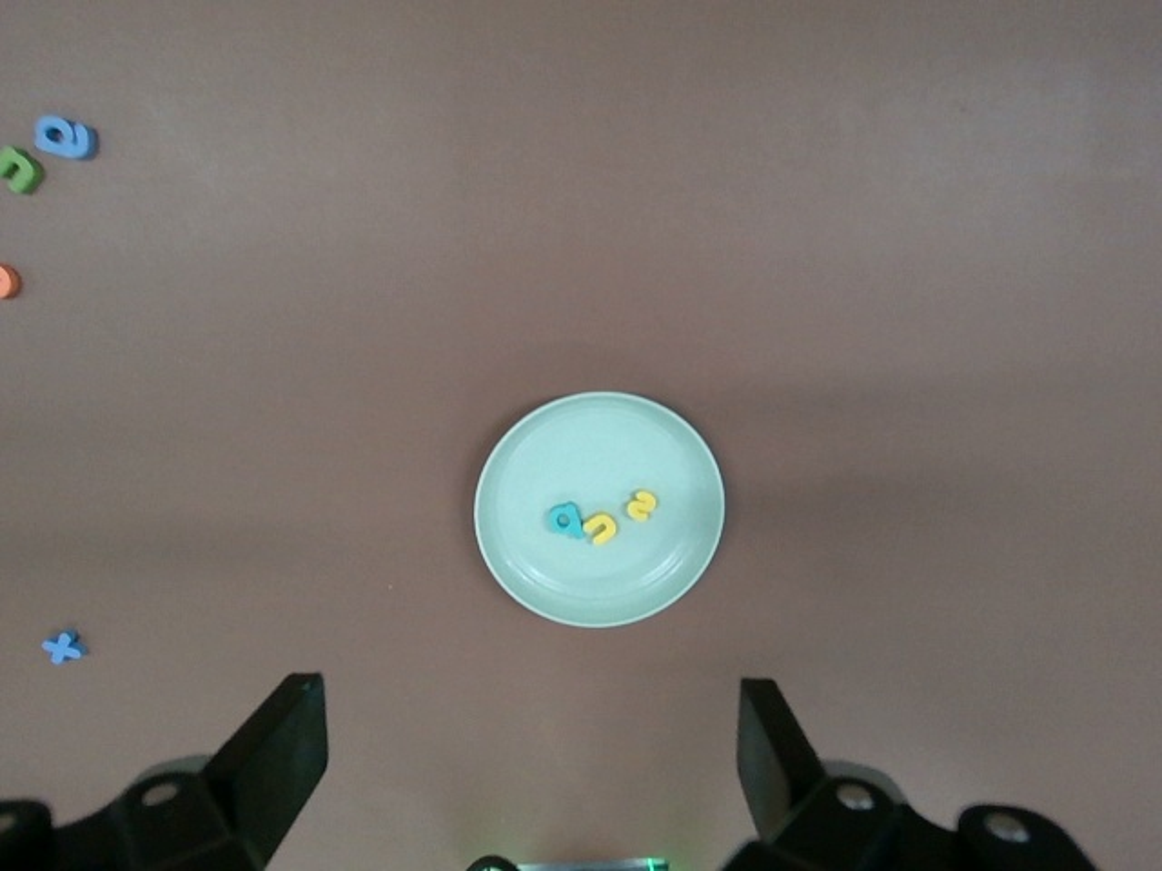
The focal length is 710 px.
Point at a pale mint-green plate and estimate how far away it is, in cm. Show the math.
Pixel: (590, 449)
Edges: (513, 596), (686, 423)
Span in pixels = sqrt((686 - 513)^2 + (596 - 423)^2) = 245 px
Real span: about 19.9 cm
Depth = focal length * real span / span in pixels = 710 * 19.9 / 245 = 57.7 cm
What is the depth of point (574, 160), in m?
0.508
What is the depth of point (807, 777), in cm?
11.3
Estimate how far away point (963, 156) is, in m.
0.526
